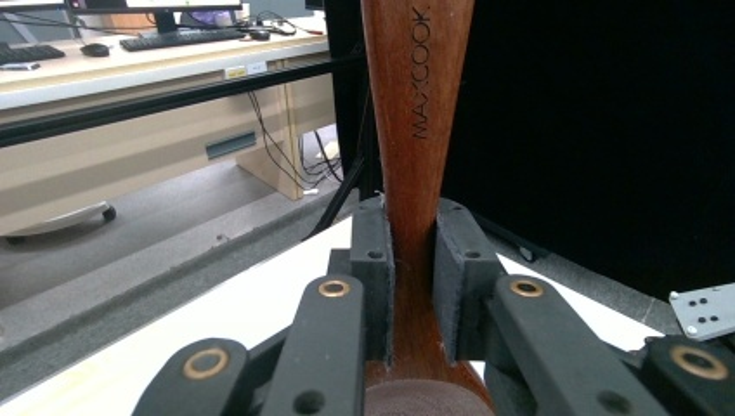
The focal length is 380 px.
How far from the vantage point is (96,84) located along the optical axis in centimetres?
103.5

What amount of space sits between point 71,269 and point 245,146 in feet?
2.584

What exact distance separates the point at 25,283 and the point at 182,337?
132.4cm

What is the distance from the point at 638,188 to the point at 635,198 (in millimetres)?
36

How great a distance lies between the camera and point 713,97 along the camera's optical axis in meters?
0.889

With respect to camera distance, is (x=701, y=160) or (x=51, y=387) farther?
(x=701, y=160)

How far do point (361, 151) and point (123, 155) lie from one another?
82.9 centimetres

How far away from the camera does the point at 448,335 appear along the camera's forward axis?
0.278 feet

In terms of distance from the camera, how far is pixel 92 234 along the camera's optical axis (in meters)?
1.564

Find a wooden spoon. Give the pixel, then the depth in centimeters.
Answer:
[416,111], 7.9 centimeters

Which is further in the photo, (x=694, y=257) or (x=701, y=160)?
(x=694, y=257)

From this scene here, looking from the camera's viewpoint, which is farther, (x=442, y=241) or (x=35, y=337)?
(x=35, y=337)

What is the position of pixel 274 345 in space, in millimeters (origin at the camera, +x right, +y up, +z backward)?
(-16, -25, -67)

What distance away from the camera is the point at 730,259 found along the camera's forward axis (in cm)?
103.9

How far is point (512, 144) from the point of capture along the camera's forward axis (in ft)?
4.294

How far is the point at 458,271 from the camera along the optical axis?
7.7cm

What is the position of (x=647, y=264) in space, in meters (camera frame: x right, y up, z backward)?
(0.904, -0.183, -1.194)

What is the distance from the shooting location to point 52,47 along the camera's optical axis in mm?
1190
